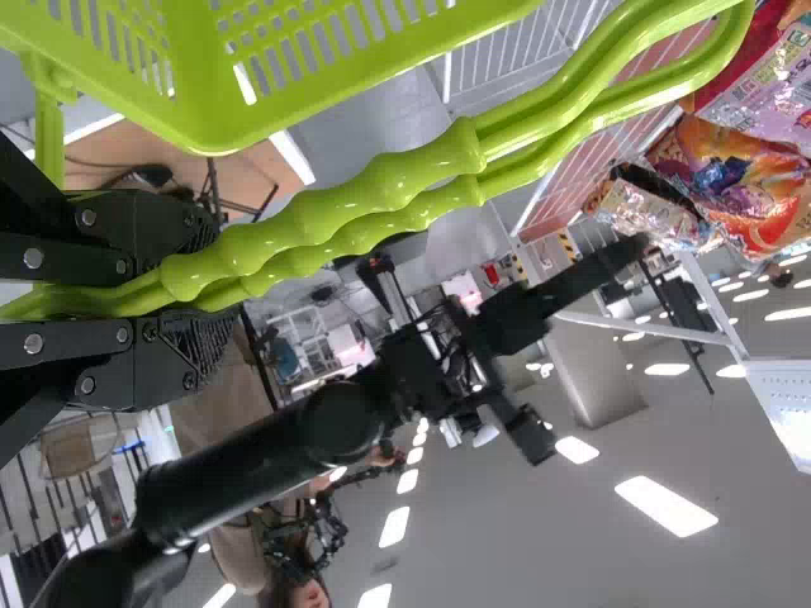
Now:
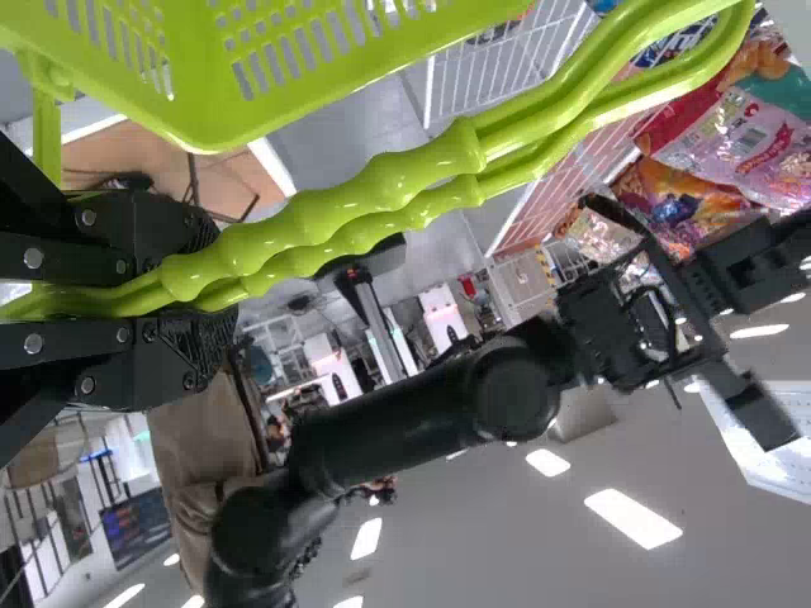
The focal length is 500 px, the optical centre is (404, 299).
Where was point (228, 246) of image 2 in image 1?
moved
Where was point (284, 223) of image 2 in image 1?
moved
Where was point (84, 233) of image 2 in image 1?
on the gripper
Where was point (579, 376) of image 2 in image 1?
moved
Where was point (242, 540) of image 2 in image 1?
moved
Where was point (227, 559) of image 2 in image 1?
moved
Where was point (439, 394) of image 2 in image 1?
moved
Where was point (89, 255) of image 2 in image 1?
on the gripper
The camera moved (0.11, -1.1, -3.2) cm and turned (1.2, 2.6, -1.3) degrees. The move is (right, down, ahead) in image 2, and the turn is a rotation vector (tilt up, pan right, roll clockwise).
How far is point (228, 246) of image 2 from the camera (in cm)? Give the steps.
Match in image 1: it moved, so can't triangulate
Depth by eye ≈ 13.8 cm
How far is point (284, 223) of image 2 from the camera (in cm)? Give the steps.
Match in image 1: it moved, so can't triangulate
Depth by eye ≈ 13.2 cm
